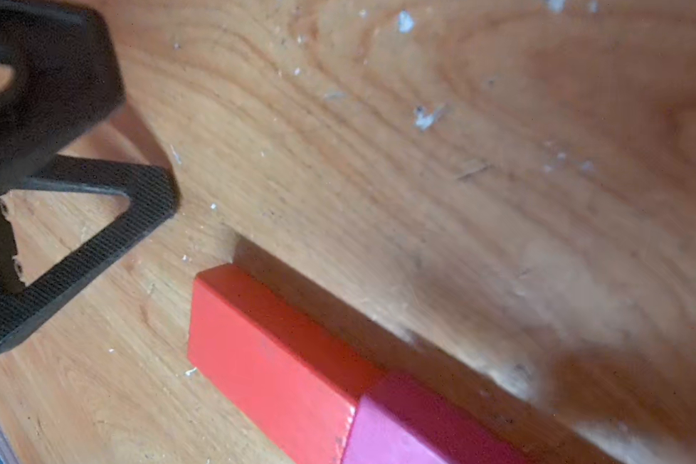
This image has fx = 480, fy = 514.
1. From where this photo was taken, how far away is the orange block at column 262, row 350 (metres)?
The orange block at column 262, row 350 sits about 0.127 m away.
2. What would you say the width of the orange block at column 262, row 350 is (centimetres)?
Something like 3.3 cm.
